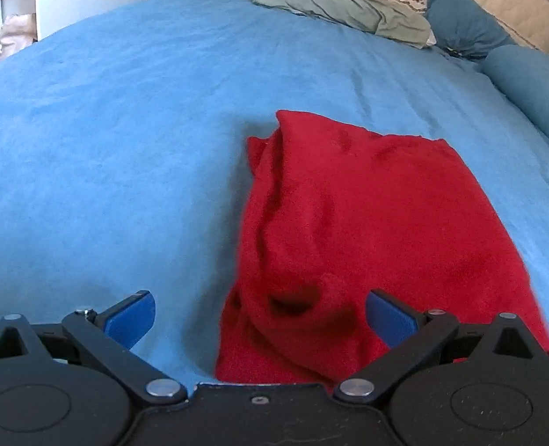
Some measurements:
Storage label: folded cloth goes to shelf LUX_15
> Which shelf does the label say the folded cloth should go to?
The label says it should go to shelf LUX_15.
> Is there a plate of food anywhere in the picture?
No, there isn't.
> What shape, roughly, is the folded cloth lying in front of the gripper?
Roughly rectangular
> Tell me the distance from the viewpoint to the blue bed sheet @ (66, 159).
approx. 8.9 inches
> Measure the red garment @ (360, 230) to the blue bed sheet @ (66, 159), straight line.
approx. 9.3 inches
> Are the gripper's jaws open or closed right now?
Open
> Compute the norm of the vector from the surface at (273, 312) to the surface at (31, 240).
approx. 6.3 inches
